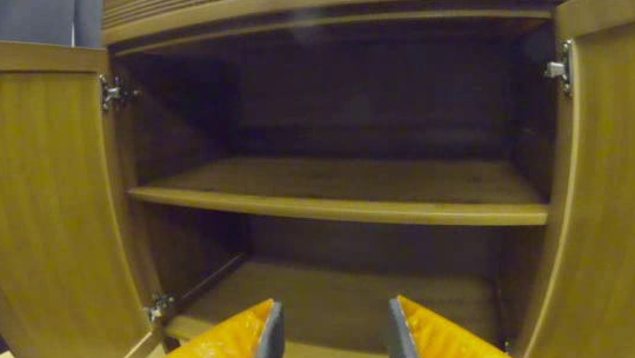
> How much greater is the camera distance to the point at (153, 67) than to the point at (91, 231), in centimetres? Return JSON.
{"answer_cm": 8}
